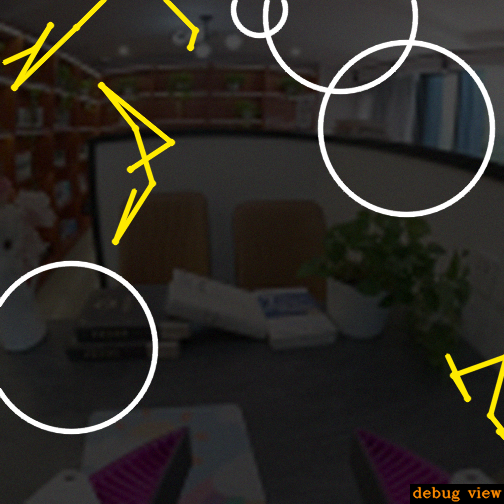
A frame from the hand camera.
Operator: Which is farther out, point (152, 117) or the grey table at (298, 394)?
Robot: point (152, 117)
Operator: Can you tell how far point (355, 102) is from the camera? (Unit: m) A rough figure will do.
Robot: 4.4 m
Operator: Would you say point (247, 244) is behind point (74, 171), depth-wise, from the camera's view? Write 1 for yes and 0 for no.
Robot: 0
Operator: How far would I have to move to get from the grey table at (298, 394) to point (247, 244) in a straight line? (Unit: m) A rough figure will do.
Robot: 0.8 m
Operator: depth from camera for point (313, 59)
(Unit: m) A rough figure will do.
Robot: 4.0 m
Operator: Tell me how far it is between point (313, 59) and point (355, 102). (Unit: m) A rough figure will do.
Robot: 0.9 m
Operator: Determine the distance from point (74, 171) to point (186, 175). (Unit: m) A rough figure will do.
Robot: 2.8 m
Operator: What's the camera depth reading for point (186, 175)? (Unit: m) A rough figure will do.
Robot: 1.6 m
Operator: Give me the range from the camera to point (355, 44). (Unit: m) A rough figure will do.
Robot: 3.0 m
